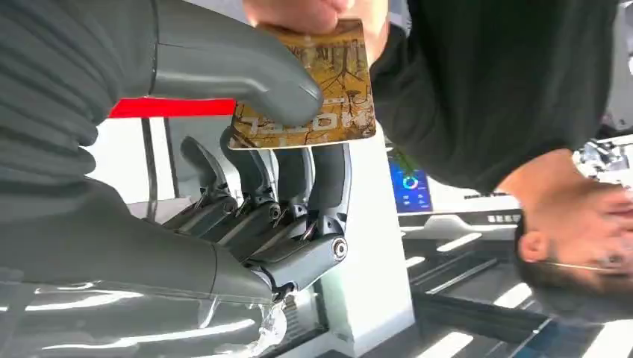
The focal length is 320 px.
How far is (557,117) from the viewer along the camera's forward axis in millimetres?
479

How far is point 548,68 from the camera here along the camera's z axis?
0.453 metres

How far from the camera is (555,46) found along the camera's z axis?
444mm
